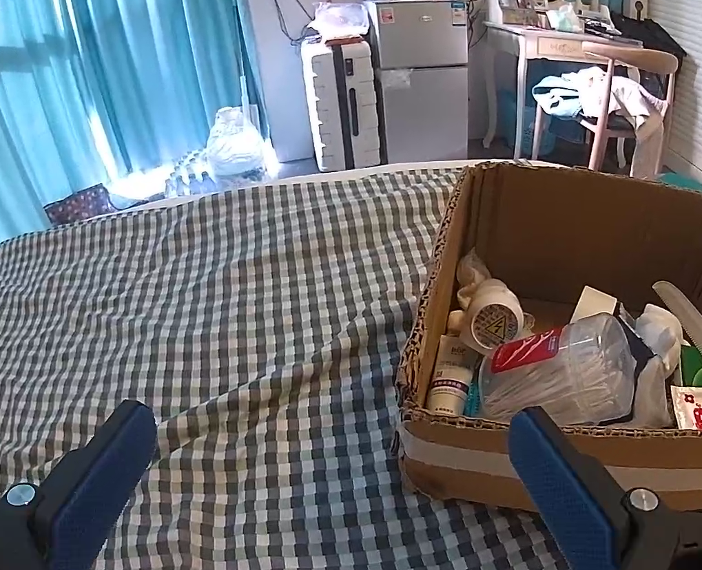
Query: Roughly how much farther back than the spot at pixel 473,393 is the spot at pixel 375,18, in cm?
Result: approx. 116 centimeters
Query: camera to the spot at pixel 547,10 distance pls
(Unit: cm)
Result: approx. 157 centimeters
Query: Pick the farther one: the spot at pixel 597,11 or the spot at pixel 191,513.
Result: the spot at pixel 597,11
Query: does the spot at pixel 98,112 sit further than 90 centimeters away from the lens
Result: yes
